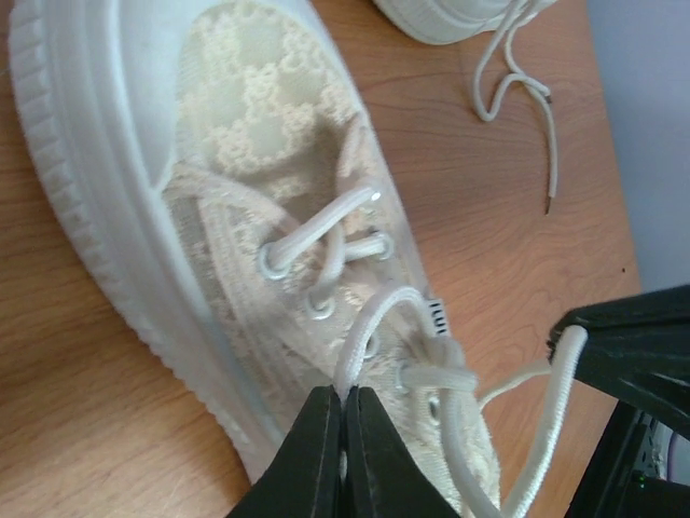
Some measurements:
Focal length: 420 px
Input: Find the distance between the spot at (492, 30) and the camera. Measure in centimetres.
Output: Approx. 32.3 centimetres
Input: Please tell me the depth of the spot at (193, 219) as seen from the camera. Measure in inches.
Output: Approx. 3.5 inches
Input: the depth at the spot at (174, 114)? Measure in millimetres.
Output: Approx. 88 millimetres
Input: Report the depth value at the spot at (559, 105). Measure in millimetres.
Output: Approx. 413 millimetres
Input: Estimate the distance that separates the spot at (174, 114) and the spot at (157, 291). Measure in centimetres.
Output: Approx. 3.8 centimetres
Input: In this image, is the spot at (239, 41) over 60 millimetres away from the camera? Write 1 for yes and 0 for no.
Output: 1
